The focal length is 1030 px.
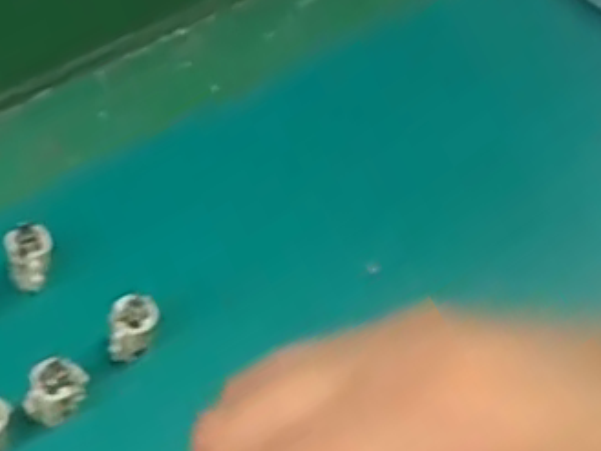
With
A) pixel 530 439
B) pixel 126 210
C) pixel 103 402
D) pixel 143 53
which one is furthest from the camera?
pixel 143 53

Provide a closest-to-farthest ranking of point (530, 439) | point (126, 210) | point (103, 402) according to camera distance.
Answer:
point (530, 439) < point (103, 402) < point (126, 210)

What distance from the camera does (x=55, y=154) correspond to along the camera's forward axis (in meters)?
0.405

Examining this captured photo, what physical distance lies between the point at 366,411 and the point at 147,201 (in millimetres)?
237

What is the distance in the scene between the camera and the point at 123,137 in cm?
41.7

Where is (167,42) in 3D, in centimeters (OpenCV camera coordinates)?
(-6.0, -8.2, 45.8)

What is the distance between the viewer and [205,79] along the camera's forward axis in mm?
446

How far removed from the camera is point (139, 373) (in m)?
0.366

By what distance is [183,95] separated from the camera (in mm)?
439

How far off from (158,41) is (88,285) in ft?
0.442

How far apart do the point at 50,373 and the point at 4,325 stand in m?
0.051

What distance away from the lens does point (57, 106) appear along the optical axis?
0.423m

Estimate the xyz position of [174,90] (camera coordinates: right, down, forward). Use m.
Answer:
(-0.054, -0.058, 0.440)

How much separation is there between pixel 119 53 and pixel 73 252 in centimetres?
11.3

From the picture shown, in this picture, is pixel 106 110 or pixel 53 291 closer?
pixel 53 291

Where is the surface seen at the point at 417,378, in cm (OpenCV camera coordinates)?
(2.0, 2.7, 18.2)

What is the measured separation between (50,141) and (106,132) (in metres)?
0.024

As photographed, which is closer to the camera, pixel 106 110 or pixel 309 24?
pixel 106 110

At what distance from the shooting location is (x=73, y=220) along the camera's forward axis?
0.387 metres

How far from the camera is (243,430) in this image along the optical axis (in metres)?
0.193

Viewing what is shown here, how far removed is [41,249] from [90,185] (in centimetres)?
5.6

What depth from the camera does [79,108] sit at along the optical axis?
42.3 cm

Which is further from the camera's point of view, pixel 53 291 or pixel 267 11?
pixel 267 11
